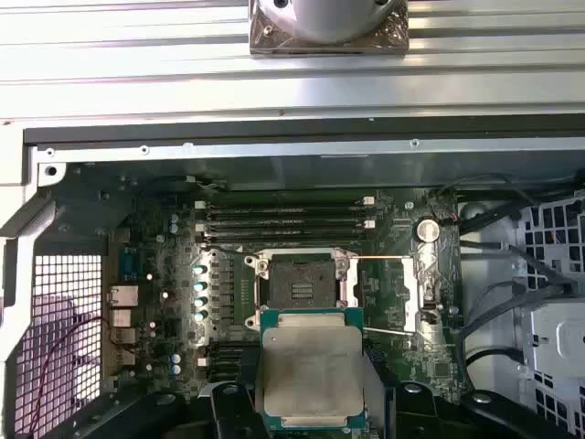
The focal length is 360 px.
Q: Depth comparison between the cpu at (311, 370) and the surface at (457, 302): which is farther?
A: The surface at (457, 302).
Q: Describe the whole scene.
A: The camera looks down into an open computer case with a green motherboard, an open CPU socket, a round coin battery and dark cables on the right. At the bottom, a black gripper holds a CPU with a silver metal lid and a green edge. A ridged silvery surface runs across the top of the view.
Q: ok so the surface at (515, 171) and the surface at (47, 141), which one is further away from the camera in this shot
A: The surface at (515, 171).
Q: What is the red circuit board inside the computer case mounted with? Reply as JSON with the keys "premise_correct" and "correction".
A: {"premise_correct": false, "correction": "The circuit board inside the case is green, not red."}
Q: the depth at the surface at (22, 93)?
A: About 35.5 centimeters.
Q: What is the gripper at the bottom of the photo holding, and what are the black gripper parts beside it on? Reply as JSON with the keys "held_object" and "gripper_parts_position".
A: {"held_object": "a CPU", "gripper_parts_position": "on both its left and right sides"}
